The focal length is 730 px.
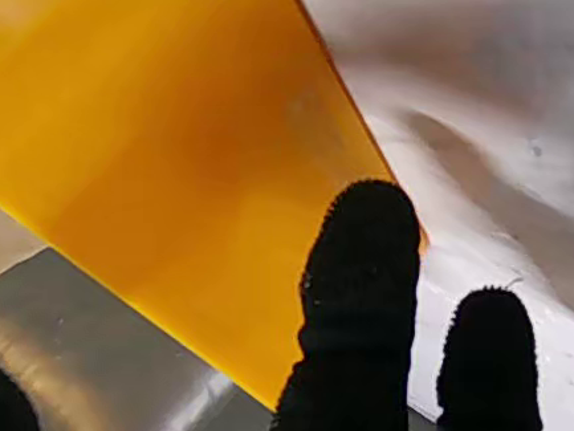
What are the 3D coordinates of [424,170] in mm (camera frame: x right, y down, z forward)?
(31, -10, 159)

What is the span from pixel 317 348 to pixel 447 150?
0.185 ft

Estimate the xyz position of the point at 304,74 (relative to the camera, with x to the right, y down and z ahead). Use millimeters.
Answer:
(4, -26, 145)

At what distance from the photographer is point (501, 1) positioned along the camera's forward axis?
10.0 centimetres

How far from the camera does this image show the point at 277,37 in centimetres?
14.0

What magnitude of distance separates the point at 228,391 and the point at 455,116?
44.4 centimetres

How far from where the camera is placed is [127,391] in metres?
0.573

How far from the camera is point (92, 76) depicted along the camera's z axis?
0.131m

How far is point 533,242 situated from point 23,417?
0.332 feet

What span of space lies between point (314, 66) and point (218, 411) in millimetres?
429

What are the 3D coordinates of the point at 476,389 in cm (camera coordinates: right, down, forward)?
(3.2, 2.9, 11.8)

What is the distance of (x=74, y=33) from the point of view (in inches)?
5.30

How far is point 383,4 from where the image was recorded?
122 millimetres

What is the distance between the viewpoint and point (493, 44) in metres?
0.108

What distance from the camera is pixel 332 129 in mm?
153

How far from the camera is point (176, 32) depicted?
0.133 m
